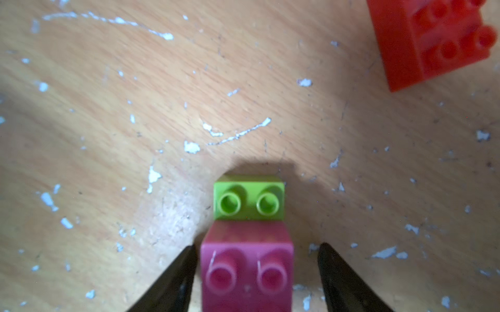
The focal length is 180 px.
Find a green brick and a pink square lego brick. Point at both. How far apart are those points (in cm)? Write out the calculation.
Green brick: pixel (249, 197), depth ~ 8.2 cm
Pink square lego brick: pixel (247, 249), depth ~ 6.8 cm
Difference across the image ~ 1.6 cm
Depth difference = 8.2 - 6.8 = 1.4 cm
Distance = sqrt(difference across the image**2 + depth difference**2) = sqrt(1.6**2 + 1.4**2) = 2.1 cm
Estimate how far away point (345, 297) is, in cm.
7.2
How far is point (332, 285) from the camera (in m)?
0.083
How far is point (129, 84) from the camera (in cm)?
9.4
